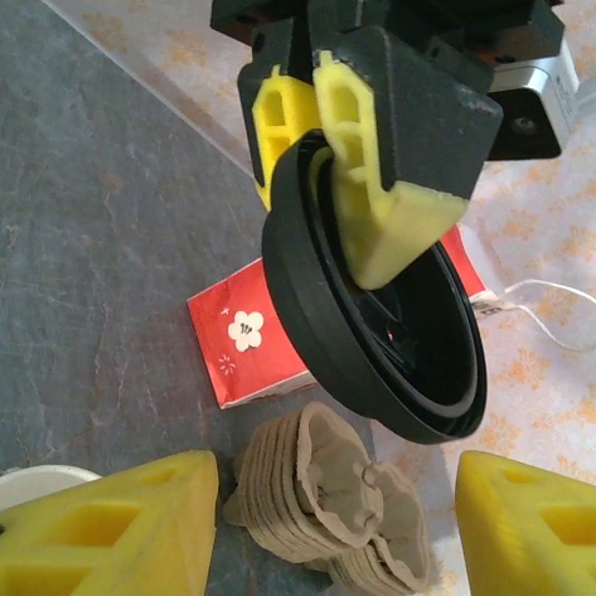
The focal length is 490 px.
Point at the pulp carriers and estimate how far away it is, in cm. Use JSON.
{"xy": [333, 521], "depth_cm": 36.0}
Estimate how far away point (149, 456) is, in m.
0.37
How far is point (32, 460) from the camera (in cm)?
30.2
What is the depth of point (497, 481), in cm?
7.7
